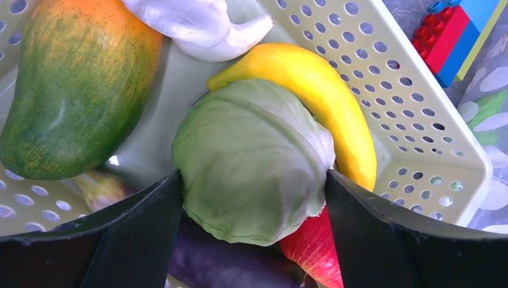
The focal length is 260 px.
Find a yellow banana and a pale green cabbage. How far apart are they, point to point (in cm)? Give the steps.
Yellow banana: at (283, 63), depth ≈ 17.4 cm
Pale green cabbage: at (254, 154), depth ≈ 12.2 cm
Offset across the image ≈ 6.2 cm
Depth offset = 17.4 - 12.2 = 5.2 cm
Distance = √(offset across the image² + depth offset²) = √(6.2² + 5.2²) = 8.1 cm
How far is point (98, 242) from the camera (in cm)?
6.5
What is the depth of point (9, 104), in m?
0.155
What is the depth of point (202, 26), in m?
0.148
